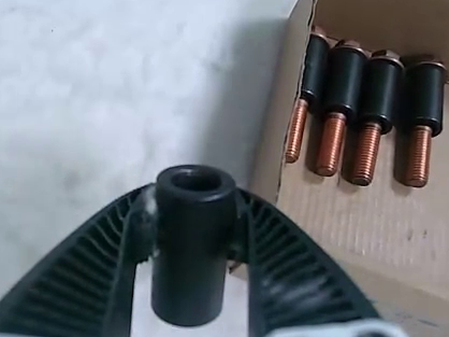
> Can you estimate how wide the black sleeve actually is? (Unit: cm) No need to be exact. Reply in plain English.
Just about 2 cm.
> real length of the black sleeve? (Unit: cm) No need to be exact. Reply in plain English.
Estimated 4 cm.
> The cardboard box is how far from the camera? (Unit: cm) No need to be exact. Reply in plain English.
23 cm, roughly.
